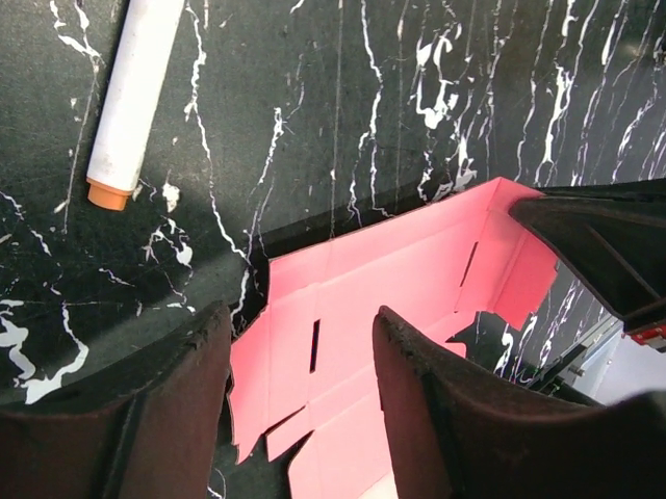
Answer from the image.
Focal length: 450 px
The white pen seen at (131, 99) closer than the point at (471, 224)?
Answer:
yes
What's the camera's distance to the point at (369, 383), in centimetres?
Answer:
about 26.4 centimetres
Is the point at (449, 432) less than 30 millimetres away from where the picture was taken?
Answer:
no
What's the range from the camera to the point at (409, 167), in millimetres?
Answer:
about 218 millimetres
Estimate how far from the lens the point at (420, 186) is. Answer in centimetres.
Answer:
about 22.9 centimetres
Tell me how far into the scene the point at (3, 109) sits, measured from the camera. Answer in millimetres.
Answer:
about 103 millimetres
